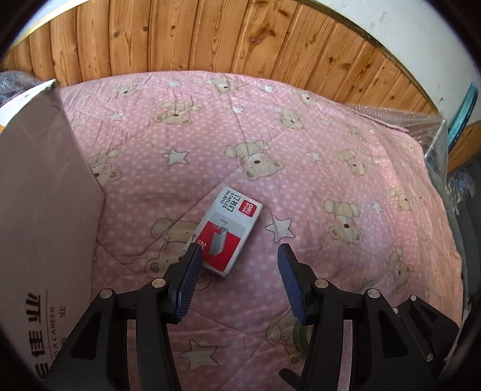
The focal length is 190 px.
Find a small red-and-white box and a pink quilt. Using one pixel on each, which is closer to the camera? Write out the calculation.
Small red-and-white box: at (226, 226), depth ≈ 14.1 cm
Pink quilt: at (341, 183), depth ≈ 22.3 cm
Comparison: 14.1 < 22.3
Answer: small red-and-white box
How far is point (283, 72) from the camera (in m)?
0.34
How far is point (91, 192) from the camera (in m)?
0.12
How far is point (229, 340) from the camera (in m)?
0.11
